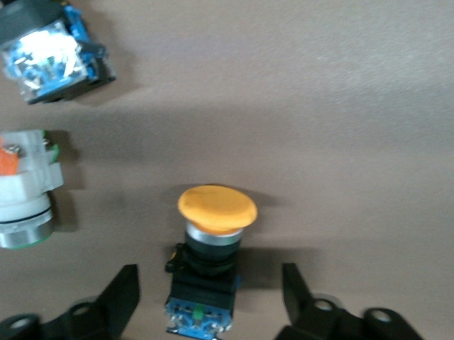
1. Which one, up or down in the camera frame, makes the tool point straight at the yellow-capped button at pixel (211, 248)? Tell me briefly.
Up, toward the yellow-capped button at pixel (211, 248).
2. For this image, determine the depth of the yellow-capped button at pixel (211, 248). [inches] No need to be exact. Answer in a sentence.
It's roughly 5 inches from the lens.
